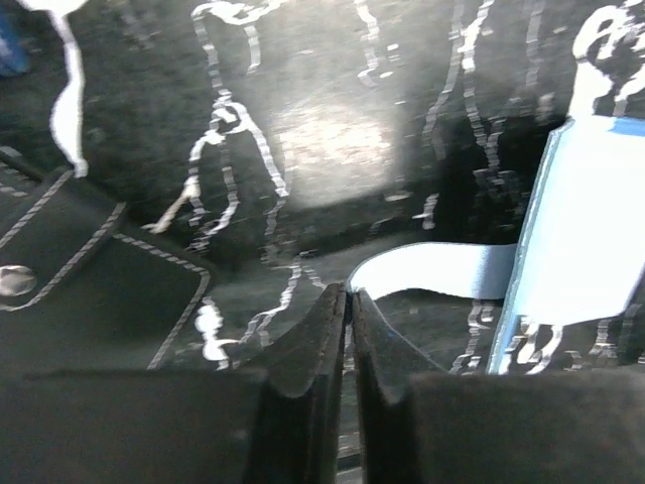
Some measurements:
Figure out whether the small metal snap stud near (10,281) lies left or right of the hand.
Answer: left
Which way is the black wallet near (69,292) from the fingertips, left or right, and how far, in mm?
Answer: left by 85
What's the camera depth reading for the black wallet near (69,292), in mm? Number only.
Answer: 132
